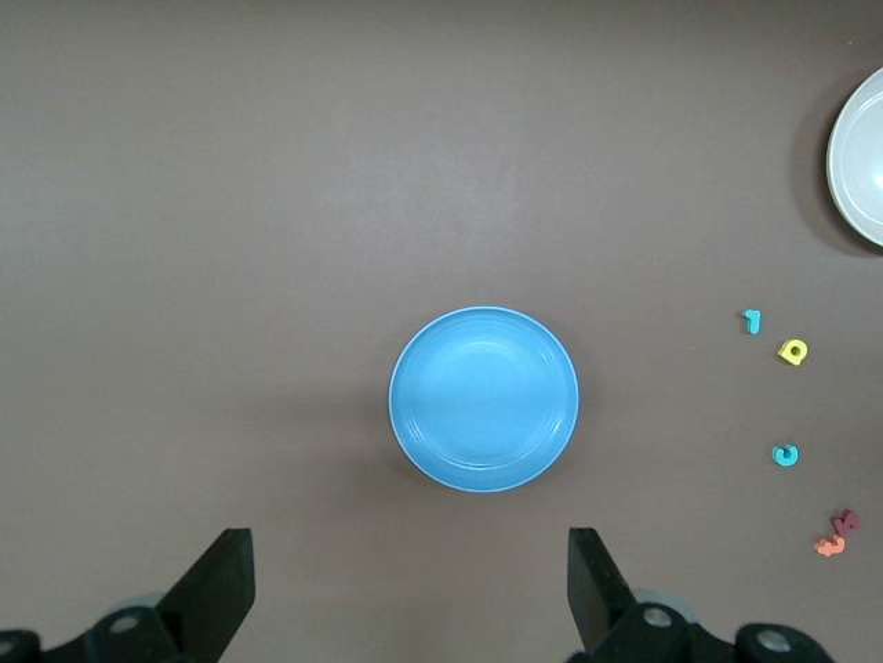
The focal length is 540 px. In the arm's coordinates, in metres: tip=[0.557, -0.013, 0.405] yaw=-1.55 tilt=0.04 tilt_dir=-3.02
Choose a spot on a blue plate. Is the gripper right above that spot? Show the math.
Blue plate: pixel (484, 398)
Going straight down, the gripper lands at: (434, 346)
Offset right in the picture ≈ 0.053 m
Offset up in the picture ≈ -0.057 m
Picture right, in the arm's axes = (cos(yaw), sin(yaw)) = (cos(-1.55), sin(-1.55)) = (0.021, -1.000)
Picture up, in the arm's axes = (-sin(yaw), cos(yaw)) = (1.000, 0.021)
Move = offset right · picture right + offset up · picture up = 0.053 · (0.021, -1.000) + (-0.057) · (1.000, 0.021) = (-0.056, -0.054) m
Target = tip + move = (0.557, -0.013) + (-0.056, -0.054) = (0.501, -0.067) m
Length of the move = √((-0.056)² + (-0.054)²) = 0.078 m
Lined up (within 0.02 m)? 0.078 ≥ 0.02, so no
